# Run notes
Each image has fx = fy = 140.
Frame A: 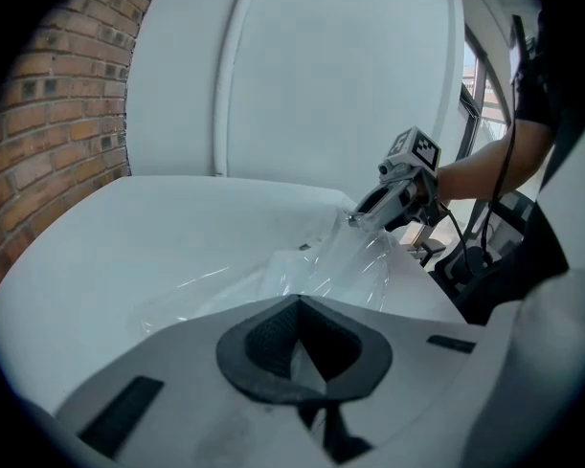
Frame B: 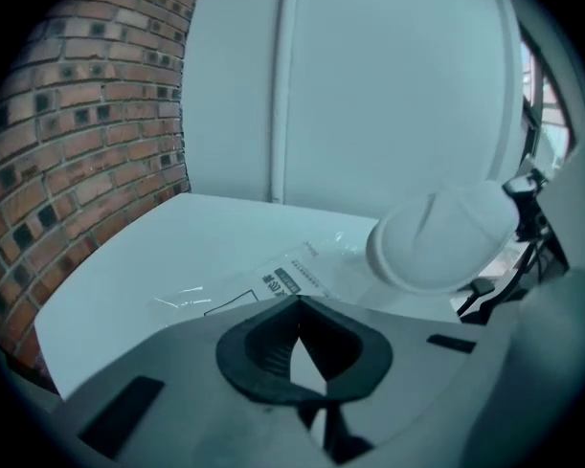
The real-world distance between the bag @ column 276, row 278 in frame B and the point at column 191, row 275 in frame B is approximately 0.145 m.
